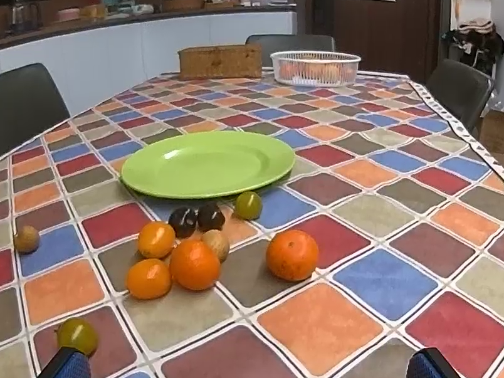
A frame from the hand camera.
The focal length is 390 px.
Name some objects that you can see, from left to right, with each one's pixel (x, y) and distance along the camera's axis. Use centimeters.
orange fruit: [148, 279], 27.8 cm
orange fruit: [156, 239], 32.1 cm
black plum: [183, 220], 35.4 cm
orange fruit: [194, 266], 28.0 cm
black plum: [209, 217], 36.1 cm
green oval plate: [214, 164], 50.3 cm
brown woven basket: [240, 61], 109.1 cm
dark gray chair: [269, 44], 139.8 cm
orange fruit: [292, 256], 28.8 cm
white plastic basket: [326, 69], 94.1 cm
dark gray chair: [464, 90], 73.2 cm

